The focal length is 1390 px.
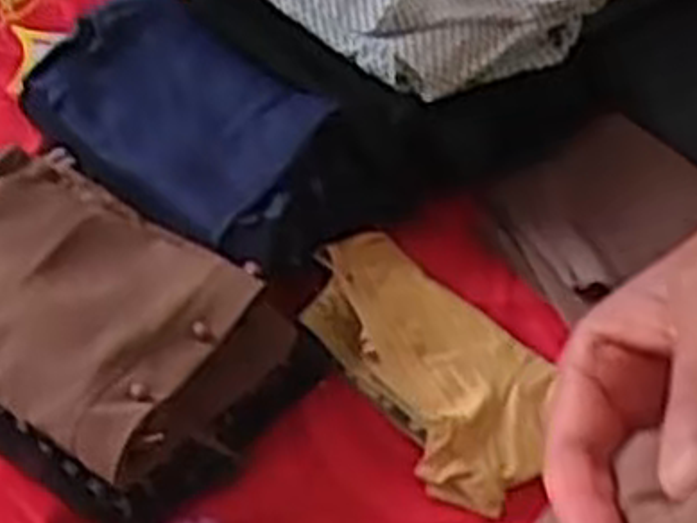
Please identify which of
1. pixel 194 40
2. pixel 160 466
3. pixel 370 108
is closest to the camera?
pixel 160 466

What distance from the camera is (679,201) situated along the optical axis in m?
1.080

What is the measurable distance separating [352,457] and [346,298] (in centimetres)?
12.3

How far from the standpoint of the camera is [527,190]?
107.7 centimetres

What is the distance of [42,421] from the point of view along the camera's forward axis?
0.869m

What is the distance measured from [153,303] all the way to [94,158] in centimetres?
20.4

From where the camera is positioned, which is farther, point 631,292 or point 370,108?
point 370,108

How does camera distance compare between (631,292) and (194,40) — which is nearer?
(631,292)

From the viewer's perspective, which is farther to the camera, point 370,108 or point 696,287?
point 370,108

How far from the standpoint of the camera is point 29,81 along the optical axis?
1159 mm

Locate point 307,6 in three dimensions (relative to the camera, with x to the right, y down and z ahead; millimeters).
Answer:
(-33, -204, 1110)

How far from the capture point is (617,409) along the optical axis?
38.8 cm

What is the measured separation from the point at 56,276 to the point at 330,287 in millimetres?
204

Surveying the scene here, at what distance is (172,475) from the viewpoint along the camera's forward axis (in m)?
0.922

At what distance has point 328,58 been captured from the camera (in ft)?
3.641

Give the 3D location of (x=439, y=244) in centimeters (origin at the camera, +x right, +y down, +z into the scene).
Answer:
(7.0, -1.3, 106.6)

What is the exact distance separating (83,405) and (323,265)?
9.93 inches

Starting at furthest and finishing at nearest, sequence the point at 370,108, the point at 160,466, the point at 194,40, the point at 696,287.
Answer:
1. the point at 194,40
2. the point at 370,108
3. the point at 160,466
4. the point at 696,287

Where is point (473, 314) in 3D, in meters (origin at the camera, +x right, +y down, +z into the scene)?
(0.093, 0.039, 1.037)

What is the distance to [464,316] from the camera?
103.4cm

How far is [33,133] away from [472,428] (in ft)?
1.477

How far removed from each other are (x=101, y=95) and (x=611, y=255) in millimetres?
429

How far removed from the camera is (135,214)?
1.020m
